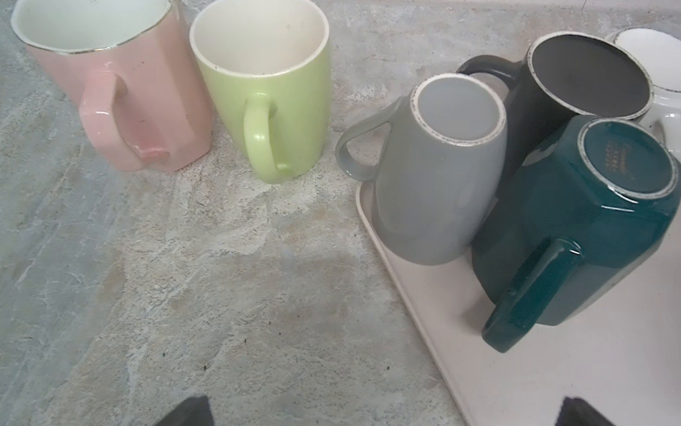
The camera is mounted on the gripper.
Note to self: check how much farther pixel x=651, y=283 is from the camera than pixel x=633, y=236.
Around 9 cm
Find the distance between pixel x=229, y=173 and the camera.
Around 31 cm
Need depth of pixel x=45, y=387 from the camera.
Around 23 cm
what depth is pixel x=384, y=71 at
Around 36 cm
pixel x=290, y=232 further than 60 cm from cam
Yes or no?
No
